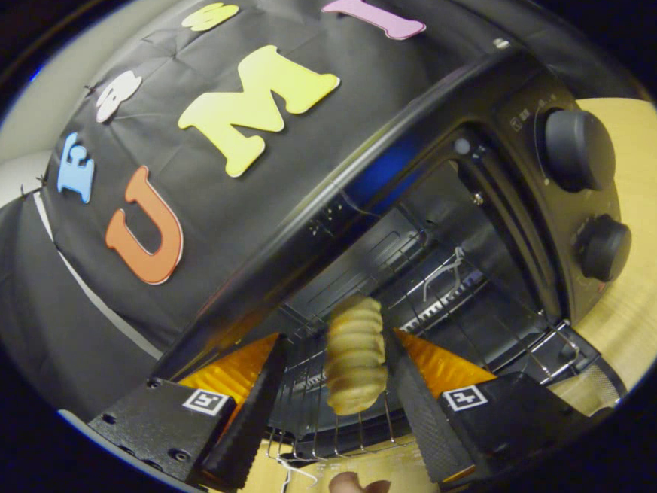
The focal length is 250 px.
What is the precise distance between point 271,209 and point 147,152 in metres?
0.464

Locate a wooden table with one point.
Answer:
(646,214)

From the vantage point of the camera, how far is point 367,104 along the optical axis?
1.381 ft

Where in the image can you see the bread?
(356,355)

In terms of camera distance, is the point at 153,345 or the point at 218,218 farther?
the point at 153,345

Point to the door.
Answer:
(589, 388)

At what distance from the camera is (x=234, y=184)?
1.627ft

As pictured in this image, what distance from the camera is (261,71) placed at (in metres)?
0.448

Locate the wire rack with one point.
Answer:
(337, 425)

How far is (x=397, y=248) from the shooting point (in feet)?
0.875

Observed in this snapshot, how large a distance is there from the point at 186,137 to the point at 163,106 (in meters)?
0.204

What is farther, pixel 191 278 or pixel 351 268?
pixel 191 278

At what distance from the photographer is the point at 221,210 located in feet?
1.668

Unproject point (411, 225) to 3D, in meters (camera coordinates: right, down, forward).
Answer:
(0.089, -0.026, 0.253)

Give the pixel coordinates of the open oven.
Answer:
[450, 214]

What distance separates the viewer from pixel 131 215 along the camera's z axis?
0.547m

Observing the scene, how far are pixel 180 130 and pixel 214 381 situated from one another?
26.93 inches

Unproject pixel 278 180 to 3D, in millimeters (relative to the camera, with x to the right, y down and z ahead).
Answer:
(-103, -155, 481)

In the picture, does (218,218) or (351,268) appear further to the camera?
(218,218)

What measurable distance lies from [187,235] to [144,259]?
193 mm

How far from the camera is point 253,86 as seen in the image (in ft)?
1.500

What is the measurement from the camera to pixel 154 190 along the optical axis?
1.725ft
